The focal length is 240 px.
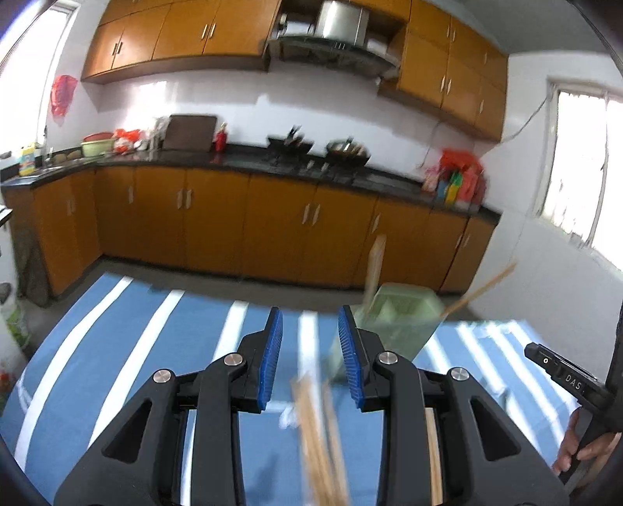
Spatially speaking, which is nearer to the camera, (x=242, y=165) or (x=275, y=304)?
(x=242, y=165)

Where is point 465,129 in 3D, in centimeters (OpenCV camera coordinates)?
(137.7, -109.2, 160.0)

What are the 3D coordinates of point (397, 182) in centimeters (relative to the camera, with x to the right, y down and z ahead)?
(72.4, -58.3, 185.4)

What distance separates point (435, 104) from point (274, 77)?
1.206m

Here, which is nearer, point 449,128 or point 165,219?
point 165,219

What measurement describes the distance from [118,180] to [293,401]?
62.76 inches

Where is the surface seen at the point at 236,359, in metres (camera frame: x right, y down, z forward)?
(-0.026, 0.037, 0.075)

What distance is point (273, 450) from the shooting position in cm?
20.8

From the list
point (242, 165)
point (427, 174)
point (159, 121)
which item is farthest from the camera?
point (427, 174)

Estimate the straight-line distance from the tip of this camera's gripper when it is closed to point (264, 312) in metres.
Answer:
0.323

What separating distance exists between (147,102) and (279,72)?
1126mm

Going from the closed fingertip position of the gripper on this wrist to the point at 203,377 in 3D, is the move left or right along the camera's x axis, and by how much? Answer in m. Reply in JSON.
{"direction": "left", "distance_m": 0.034}

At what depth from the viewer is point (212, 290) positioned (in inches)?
54.98

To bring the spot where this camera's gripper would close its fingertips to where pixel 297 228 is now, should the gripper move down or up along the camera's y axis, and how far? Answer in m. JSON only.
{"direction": "up", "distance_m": 0.180}

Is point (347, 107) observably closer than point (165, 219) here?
No

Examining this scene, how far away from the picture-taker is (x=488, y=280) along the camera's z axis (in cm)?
160.6

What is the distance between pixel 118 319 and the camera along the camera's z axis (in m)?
0.306

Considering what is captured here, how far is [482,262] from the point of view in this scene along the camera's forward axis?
1705 mm

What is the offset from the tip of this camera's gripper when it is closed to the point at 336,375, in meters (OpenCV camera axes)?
(0.037, 0.138, 0.177)

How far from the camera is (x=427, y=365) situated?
375 millimetres

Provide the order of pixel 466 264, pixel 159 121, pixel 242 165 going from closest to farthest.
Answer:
pixel 242 165 → pixel 159 121 → pixel 466 264

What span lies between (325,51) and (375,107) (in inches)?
26.27

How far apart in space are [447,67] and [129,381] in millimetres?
2219

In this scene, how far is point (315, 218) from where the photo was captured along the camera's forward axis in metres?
1.403

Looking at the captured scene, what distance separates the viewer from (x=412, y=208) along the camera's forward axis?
143.6 cm

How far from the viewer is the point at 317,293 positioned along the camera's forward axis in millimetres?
1613

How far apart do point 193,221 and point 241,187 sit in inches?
14.54
